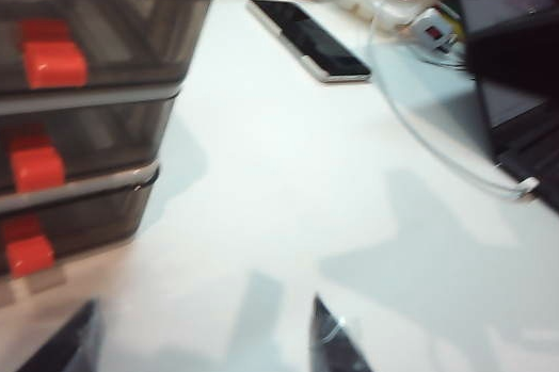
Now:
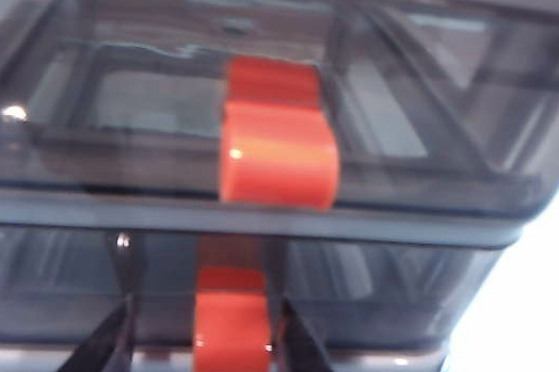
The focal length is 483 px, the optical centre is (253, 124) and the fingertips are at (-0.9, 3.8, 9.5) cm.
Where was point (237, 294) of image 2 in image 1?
[36, 148]
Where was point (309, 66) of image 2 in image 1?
[63, 21]
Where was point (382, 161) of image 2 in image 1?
[107, 64]
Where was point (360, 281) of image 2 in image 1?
[104, 139]
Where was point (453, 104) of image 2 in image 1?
[142, 28]
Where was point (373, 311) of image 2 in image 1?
[116, 146]
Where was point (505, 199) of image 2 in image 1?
[168, 74]
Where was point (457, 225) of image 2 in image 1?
[148, 89]
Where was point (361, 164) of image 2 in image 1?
[95, 67]
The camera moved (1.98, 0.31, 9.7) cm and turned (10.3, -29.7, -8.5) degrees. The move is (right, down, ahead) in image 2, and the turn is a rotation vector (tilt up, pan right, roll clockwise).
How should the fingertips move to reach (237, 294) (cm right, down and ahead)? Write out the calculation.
Match in image 1: (36, 148)
Lens distortion: small
With the camera's turn undone = (36, 148) rotated by (-10.3, 29.7, 8.5) degrees = (290, 220)
Shift in y = 220 - 294 = -74 px
Pixels from centre = 220 - 124 = 96 px
Depth = (focal length * move down - pixels from centre * move ahead) / shift = (483 * 0.31 - 96 * 9.7) / (-74) = (149.73 - 931.2) / (-74) = -781.47 / (-74) = 10.6 cm
Right of the camera = (x - centre x) * depth / focal length = (237 - 253) * 10.6 / 483 = -0.4 cm
Down from the camera = (y - centre y) * depth / focal length = (294 - 124) * 10.6 / 483 = 3.7 cm
Offset = (right, down, depth) - fingertips = (-0.4, 3.7, 10.6) - (-0.9, 3.8, 9.5) = (0.5, -0.1, 1.1) cm
Would the fingertips close on that exact spot? maybe
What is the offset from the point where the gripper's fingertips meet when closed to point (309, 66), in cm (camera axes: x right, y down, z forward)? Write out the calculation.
Match in image 1: (63, 21)
Lens distortion: small
With the camera's turn undone = (63, 21) rotated by (-10.3, 29.7, 8.5) degrees = (333, 107)
Shift in y = 107 - 66 = 41 px
Pixels from centre = 107 - 124 = -17 px
Depth = (focal length * move down - pixels from centre * move ahead) / shift = (483 * 0.31 - (-17) * 9.7) / 41 = (149.73 - (-164.9)) / 41 = 314.63 / 41 = 7.7 cm
Right of the camera = (x - centre x) * depth / focal length = (309 - 253) * 7.7 / 483 = 0.9 cm
Down from the camera = (y - centre y) * depth / focal length = (66 - 124) * 7.7 / 483 = -0.9 cm
Offset = (right, down, depth) - fingertips = (0.9, -0.9, 7.7) - (-0.9, 3.8, 9.5) = (1.8, -4.7, -1.8) cm
Would the fingertips close on that exact spot? no
